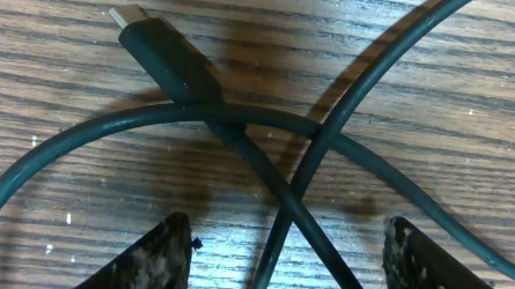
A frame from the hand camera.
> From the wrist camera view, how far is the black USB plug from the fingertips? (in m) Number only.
0.058
